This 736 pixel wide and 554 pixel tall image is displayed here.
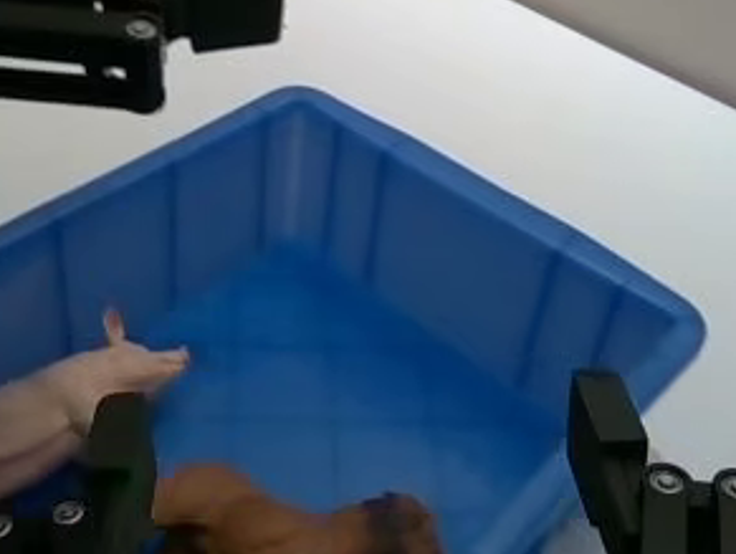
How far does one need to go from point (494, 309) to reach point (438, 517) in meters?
0.075

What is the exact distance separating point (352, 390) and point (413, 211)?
0.068 meters

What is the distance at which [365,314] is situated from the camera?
0.389m

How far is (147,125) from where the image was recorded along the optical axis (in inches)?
18.70

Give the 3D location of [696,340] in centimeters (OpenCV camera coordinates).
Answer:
(9.9, 1.8, 30.8)

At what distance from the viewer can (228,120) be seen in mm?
359

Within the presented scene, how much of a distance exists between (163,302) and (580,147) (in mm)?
234

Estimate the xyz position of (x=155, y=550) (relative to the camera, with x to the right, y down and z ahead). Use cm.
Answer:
(-6.2, 7.9, 29.9)

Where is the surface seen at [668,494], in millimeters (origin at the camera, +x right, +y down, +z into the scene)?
(45, 32, 155)

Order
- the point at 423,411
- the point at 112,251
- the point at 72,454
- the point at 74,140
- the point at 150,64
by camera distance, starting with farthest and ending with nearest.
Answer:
the point at 74,140 → the point at 423,411 → the point at 112,251 → the point at 72,454 → the point at 150,64

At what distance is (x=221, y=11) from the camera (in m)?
0.182

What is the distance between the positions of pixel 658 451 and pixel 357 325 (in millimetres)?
117

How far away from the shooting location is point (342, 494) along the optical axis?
0.333 meters

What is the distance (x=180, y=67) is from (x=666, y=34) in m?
0.272

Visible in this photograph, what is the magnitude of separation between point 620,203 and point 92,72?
33.9 centimetres

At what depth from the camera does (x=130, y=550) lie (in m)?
0.154

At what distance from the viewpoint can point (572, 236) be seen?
334mm

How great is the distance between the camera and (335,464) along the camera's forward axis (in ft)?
1.116

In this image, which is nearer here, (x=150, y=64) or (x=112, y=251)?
(x=150, y=64)

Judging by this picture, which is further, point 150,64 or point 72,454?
point 72,454

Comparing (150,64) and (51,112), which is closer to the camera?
(150,64)

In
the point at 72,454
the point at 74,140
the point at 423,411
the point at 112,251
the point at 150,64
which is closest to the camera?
the point at 150,64

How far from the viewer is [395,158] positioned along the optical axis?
14.07 inches
